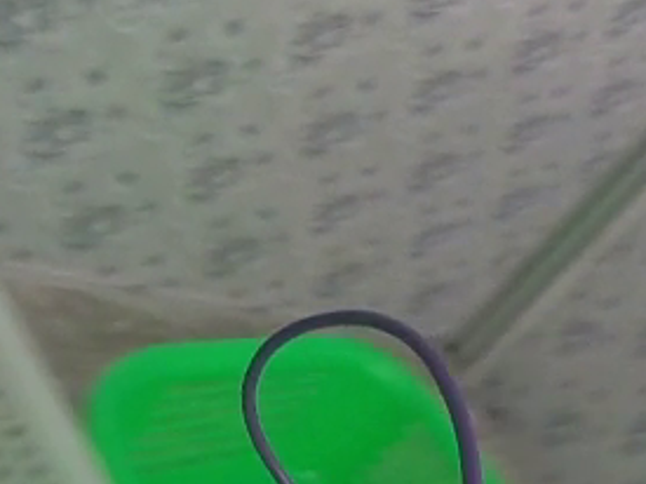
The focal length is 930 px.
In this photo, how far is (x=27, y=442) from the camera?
0.41 metres

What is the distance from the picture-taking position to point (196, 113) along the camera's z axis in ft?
2.04

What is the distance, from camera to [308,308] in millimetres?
823

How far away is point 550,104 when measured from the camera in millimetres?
747

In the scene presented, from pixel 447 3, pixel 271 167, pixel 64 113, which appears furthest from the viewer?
pixel 271 167

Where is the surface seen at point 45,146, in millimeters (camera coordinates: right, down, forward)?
(-169, -59, 597)

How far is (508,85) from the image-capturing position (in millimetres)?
712

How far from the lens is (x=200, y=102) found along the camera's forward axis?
61.5 centimetres

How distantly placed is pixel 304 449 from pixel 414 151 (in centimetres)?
24.7

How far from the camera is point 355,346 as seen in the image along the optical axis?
0.61m

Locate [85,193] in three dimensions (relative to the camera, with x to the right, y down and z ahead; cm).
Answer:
(-15.4, -3.2, 63.5)

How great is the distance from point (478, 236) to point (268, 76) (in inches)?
12.01

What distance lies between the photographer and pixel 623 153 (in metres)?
0.83

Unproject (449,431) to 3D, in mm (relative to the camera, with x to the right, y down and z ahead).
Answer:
(84, 124, 604)

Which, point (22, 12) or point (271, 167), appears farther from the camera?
point (271, 167)

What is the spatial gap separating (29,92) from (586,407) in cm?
56.0

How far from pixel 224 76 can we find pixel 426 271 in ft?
1.05

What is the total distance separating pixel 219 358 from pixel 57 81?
0.19 metres

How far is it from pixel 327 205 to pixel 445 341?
0.27 metres

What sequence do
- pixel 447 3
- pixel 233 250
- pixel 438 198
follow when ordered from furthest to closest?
pixel 438 198, pixel 233 250, pixel 447 3

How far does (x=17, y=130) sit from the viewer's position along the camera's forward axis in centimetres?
58.1

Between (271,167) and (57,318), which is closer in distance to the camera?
(57,318)

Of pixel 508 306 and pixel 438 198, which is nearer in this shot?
pixel 438 198
